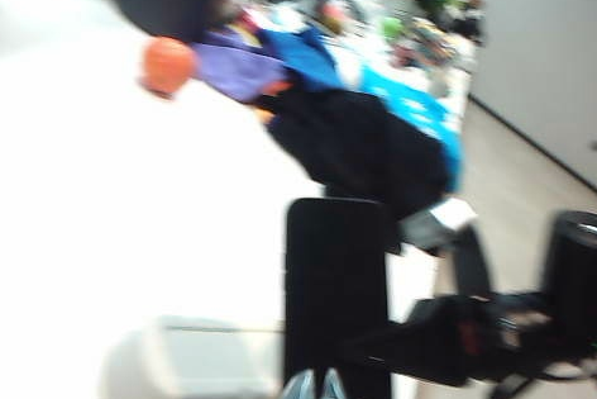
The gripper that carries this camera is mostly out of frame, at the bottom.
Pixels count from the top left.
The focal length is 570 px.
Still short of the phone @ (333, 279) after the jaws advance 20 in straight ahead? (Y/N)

N

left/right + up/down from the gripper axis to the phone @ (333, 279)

left 0.9 in, down 7.5 in

